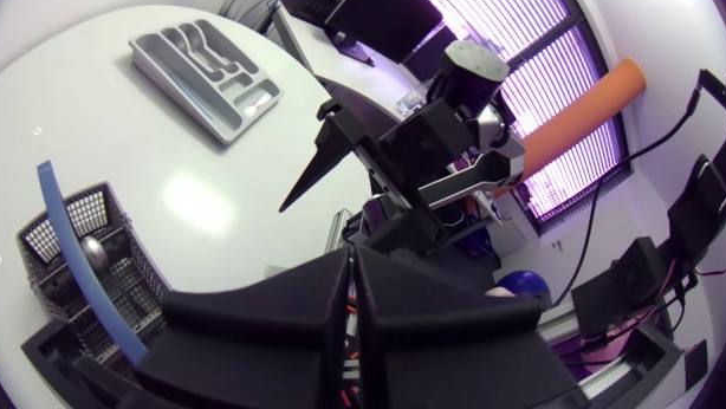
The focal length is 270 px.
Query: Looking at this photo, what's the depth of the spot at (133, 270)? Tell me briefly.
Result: The depth is 26.4 cm.
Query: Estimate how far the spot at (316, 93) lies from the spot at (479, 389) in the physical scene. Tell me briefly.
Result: Roughly 92.9 cm in a straight line.
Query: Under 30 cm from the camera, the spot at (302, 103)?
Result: nope
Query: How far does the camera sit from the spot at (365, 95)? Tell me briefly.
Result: Looks like 115.5 cm.
